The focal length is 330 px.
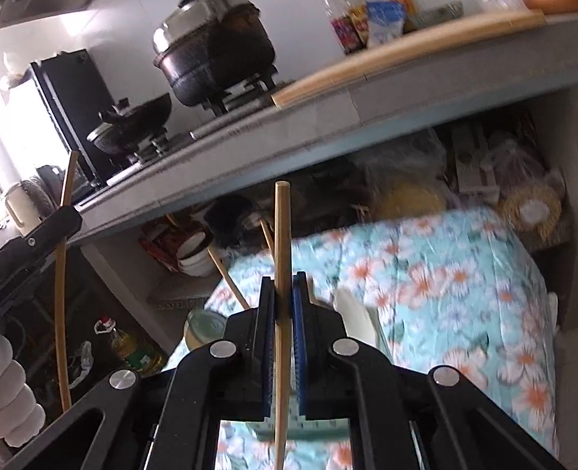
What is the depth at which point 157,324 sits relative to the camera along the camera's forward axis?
1154 millimetres

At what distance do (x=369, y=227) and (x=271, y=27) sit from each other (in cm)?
75.8

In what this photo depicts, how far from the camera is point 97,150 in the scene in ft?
3.66

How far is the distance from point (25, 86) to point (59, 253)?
1500mm

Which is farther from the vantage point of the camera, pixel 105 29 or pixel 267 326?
pixel 105 29

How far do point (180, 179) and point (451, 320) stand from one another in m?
0.54

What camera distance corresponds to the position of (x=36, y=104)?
46.38 inches

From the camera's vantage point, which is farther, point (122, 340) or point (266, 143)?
point (122, 340)

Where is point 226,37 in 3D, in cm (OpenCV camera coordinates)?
(-13.3, -41.7, 59.2)

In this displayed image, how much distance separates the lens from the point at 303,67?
950 mm

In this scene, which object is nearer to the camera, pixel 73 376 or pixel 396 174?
pixel 396 174

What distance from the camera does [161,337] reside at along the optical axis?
1205 millimetres

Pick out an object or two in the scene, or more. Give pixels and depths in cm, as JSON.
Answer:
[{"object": "white spoon", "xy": [353, 312], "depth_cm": 27.2}]

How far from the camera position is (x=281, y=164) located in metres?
0.56

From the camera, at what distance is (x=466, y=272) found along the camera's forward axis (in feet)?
1.33

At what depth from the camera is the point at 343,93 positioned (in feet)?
1.45

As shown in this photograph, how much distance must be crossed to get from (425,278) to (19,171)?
6.194 feet

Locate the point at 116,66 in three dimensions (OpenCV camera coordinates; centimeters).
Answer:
(-75.7, -72.3, 113.6)
